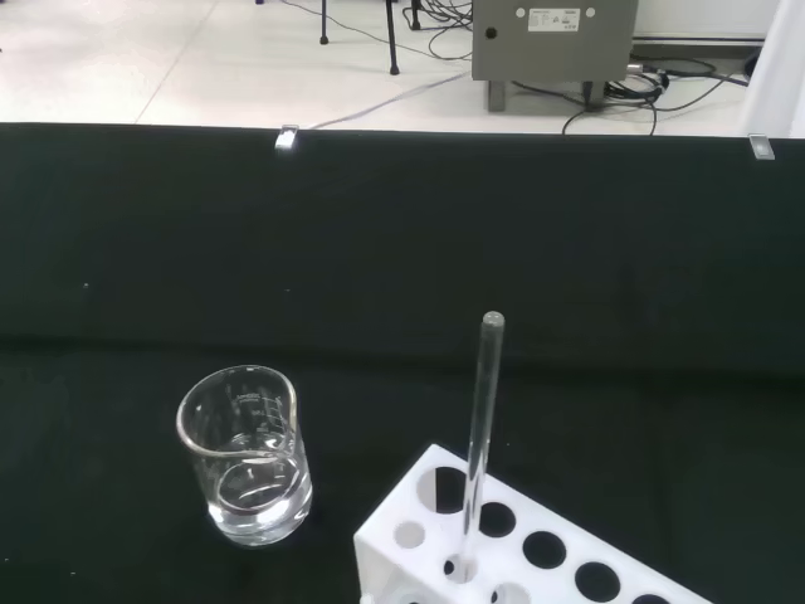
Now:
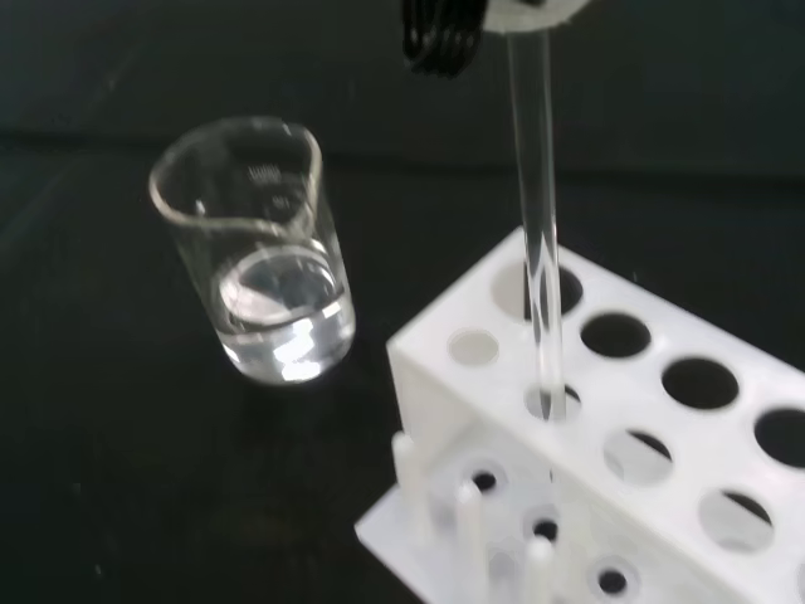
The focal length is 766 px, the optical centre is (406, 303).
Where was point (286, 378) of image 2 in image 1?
[263, 541]
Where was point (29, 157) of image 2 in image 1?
[24, 357]
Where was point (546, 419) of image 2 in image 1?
[458, 583]
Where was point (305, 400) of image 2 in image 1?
[279, 559]
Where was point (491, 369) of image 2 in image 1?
[421, 550]
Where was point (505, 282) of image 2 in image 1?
[424, 484]
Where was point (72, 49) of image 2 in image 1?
[44, 251]
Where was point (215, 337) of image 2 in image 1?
[204, 508]
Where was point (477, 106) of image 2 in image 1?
[386, 304]
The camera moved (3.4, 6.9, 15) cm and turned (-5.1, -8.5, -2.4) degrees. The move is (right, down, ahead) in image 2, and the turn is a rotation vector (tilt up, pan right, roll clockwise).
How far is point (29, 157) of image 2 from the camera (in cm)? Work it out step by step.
Match in image 1: (24, 357)
Lens distortion: small
Without the rotation = (24, 357) rotated by (5.1, 8.5, 2.4) degrees = (157, 275)
Shift in x = 157 - 29 = 128 px
Pixels from centre = 157 - 406 = -249 px
Depth = (focal length · move right - pixels from centre · move ahead) / shift = (766 · 3.4 - (-249) · 15) / 128 = (2604.4 - (-3735)) / 128 = 6339.4 / 128 = 49.5 cm
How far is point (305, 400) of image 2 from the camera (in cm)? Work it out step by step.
Match in image 1: (279, 559)
Lens distortion: small
Without the rotation = (279, 559) rotated by (5.1, 8.5, 2.4) degrees = (387, 479)
Shift in x = 387 - 305 = 82 px
Pixels from centre = 387 - 406 = -19 px
Depth = (focal length · move right - pixels from centre · move ahead) / shift = (766 · 3.4 - (-19) · 15) / 82 = (2604.4 - (-285)) / 82 = 2889.4 / 82 = 35.2 cm
